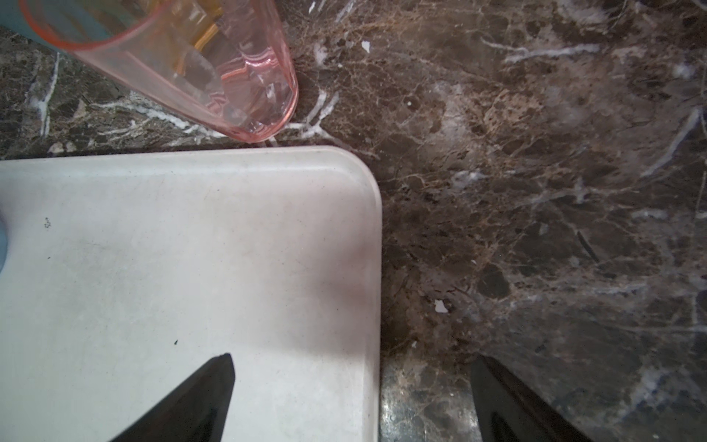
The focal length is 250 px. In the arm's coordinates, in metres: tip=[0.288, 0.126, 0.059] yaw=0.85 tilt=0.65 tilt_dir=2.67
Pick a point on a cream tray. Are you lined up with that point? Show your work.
Cream tray: at (152, 249)
Where the gripper would land if lowered straight down: (365, 340)
Error right in the image ≈ -0.146 m
Error up in the image ≈ 0.047 m
Image right, in the arm's axes = (cos(yaw), sin(yaw)) = (cos(0.85), sin(0.85)) = (0.660, 0.751)
Image up, in the arm's axes = (-sin(yaw), cos(yaw)) = (-0.751, 0.660)
Move = error right × image right + error up × image up = -0.146 × (0.660, 0.751) + 0.047 × (-0.751, 0.660) = (-0.132, -0.079) m
New position = tip + move = (0.288, 0.126) + (-0.132, -0.079) = (0.156, 0.047) m
Distance to move = √((-0.132)² + (-0.079)²) = 0.154 m
Lined up (within 0.02 m)? 0.154 ≥ 0.02, so no
